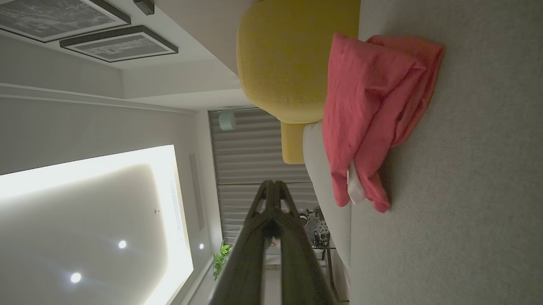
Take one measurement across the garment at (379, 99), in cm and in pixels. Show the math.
Actual size ≈ 18.8 cm
Opposite edges: (365, 196), (389, 36)
Apparent size = √((389 − 365)² + (196 − 36)²) = 162 px
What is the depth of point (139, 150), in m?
2.492
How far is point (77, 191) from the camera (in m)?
1.721
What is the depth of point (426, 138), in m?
0.201
